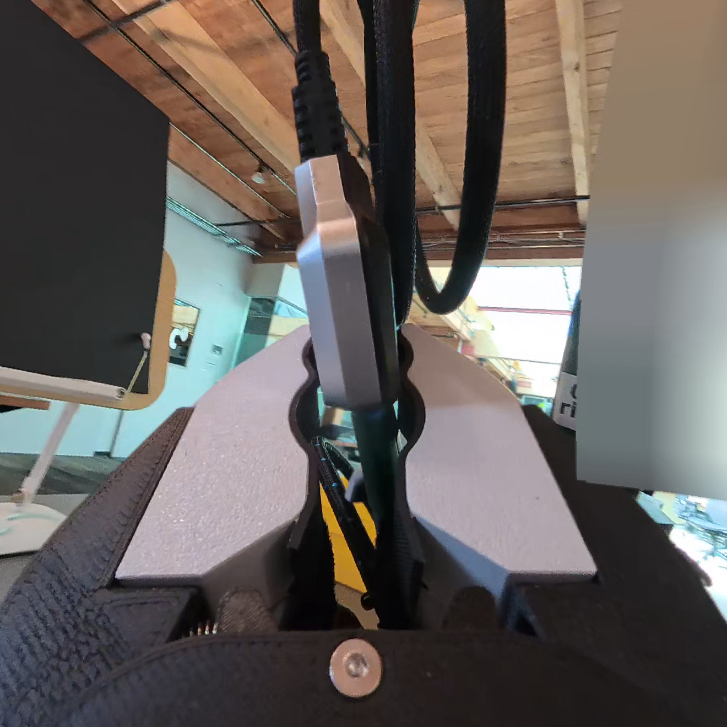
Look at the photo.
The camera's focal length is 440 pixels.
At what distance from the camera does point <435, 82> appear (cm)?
Looks like 326 cm.
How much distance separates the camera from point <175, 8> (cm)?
That's 298 cm.
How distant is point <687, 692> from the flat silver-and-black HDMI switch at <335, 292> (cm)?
They're about 7 cm apart.
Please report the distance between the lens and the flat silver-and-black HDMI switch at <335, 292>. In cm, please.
Around 8 cm.
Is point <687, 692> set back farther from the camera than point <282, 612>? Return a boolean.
False
